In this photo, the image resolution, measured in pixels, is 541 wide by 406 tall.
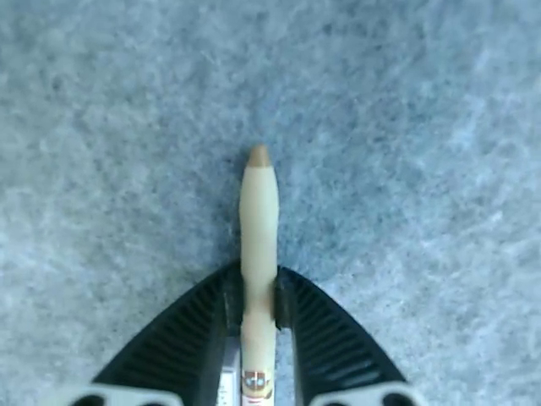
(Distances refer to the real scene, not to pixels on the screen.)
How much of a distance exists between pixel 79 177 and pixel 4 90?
0.028 metres

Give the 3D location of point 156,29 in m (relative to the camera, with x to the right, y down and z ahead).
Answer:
(-0.032, -0.045, 0.099)

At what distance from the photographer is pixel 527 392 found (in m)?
0.137

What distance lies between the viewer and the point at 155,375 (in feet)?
0.270

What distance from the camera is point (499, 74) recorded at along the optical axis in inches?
4.19

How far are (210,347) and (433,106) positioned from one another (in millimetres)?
88

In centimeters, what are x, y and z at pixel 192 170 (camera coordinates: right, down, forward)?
(-2.6, -1.0, 11.0)

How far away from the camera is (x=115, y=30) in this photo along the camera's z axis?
0.098m

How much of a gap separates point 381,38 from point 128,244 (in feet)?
0.305

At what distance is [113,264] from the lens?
4.60 inches

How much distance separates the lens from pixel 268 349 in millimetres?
119

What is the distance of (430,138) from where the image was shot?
0.363ft

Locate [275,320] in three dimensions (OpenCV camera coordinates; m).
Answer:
(-0.002, 0.036, 0.117)

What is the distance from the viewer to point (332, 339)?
0.306 feet

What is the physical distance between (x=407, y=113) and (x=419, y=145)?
0.40 inches

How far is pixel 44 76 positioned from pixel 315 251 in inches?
3.50

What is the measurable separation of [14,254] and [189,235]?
5.1 centimetres

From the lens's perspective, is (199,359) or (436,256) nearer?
(199,359)

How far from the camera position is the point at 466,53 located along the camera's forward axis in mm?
105

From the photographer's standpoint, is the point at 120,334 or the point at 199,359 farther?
the point at 120,334

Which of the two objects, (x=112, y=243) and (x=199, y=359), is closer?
(x=199, y=359)
